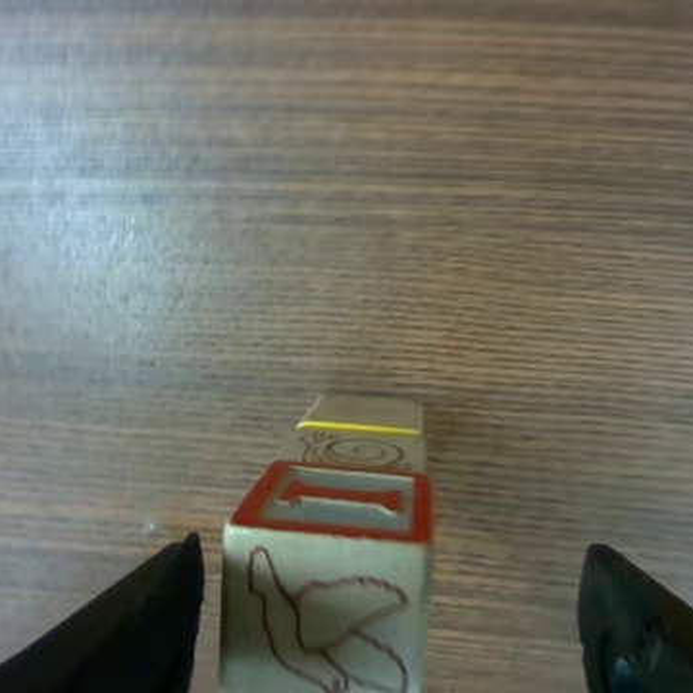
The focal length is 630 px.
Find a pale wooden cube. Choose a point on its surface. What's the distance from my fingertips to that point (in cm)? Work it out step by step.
Where the fingertips would meet: pixel (389, 574), depth ≈ 9.5 cm
Pale wooden cube: pixel (326, 570), depth ≈ 8.9 cm
Ahead = object depth − fingertip depth = 8.9 − 9.5 = -0.6 cm
Right of the fingertips ≈ -0.9 cm
Down from the fingertips ≈ -0.2 cm
Straight-line distance = √(ahead² + right² + down²) = √((-0.6)² + (-0.9)² + (-0.2)²) = 1.1 cm
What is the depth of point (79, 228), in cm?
17.8
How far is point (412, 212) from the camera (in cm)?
17.1
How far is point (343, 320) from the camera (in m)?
0.176
